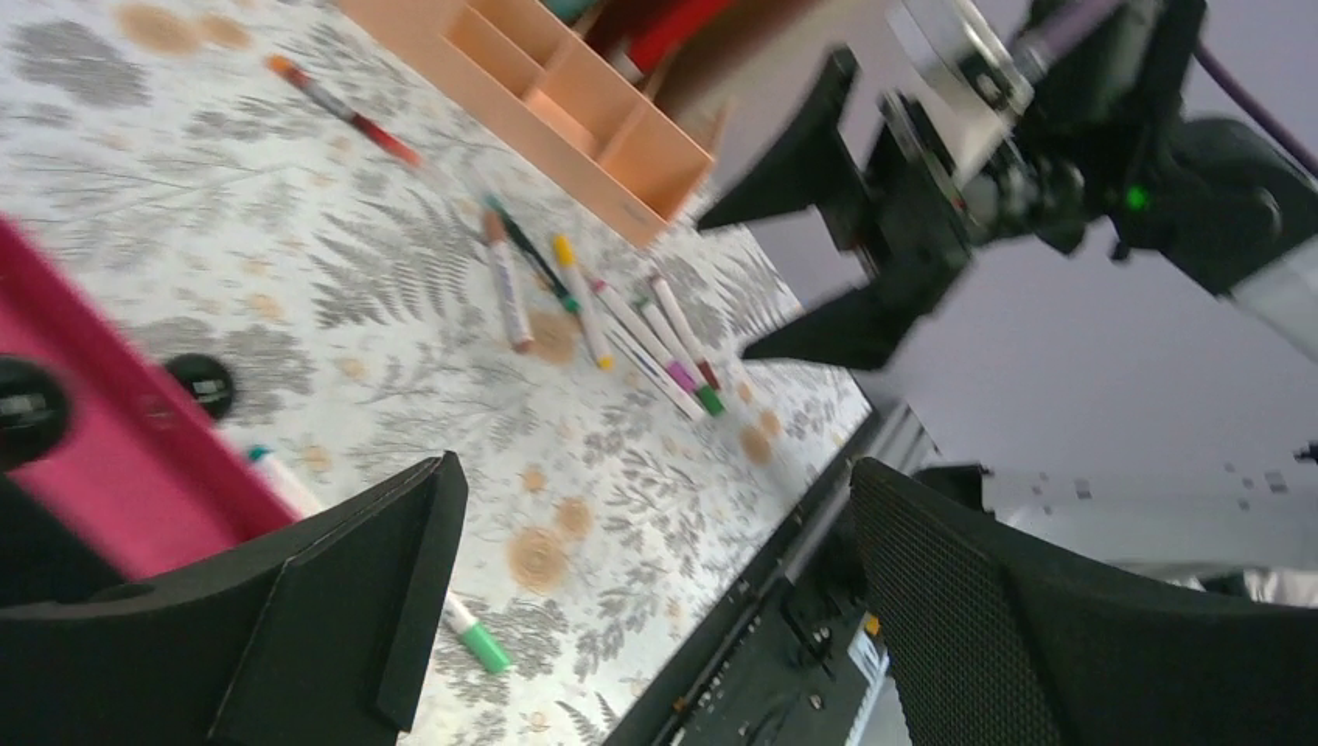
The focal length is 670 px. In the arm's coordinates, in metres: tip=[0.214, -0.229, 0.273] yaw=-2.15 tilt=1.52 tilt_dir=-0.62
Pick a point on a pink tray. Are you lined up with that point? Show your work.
Pink tray: at (157, 496)
Spot straight below the gripper: (316, 677)
Gap right in the picture ~ -0.090 m
Gap up in the picture ~ 0.038 m
Picture right, in the arm's axes = (cos(yaw), sin(yaw)) = (cos(-2.15), sin(-2.15)) = (-0.547, -0.837)
Picture up, in the arm's axes = (-sin(yaw), cos(yaw)) = (0.837, -0.547)
Move = gap right * picture right + gap up * picture up = -0.090 * (-0.547, -0.837) + 0.038 * (0.837, -0.547) = (0.081, 0.055) m
New position = tip + move = (0.214, -0.229) + (0.081, 0.055) = (0.295, -0.174) m
Length of the move = sqrt(0.081**2 + 0.055**2) = 0.098 m
Lined up (within 0.02 m)? 0.098 >= 0.02, so no
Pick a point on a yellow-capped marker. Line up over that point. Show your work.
Yellow-capped marker: at (574, 278)
Spot straight below the gripper: (316, 677)
Gap right in the picture ~ 0.110 m
Gap up in the picture ~ 0.324 m
Picture right, in the arm's axes = (cos(yaw), sin(yaw)) = (cos(-2.15), sin(-2.15)) = (-0.547, -0.837)
Picture up, in the arm's axes = (-sin(yaw), cos(yaw)) = (0.837, -0.547)
Move = gap right * picture right + gap up * picture up = 0.110 * (-0.547, -0.837) + 0.324 * (0.837, -0.547) = (0.211, -0.269) m
New position = tip + move = (0.214, -0.229) + (0.211, -0.269) = (0.425, -0.498) m
Length of the move = sqrt(0.211**2 + (-0.269)**2) = 0.342 m
Lined up before moving (within 0.02 m)? 0.342 >= 0.02, so no
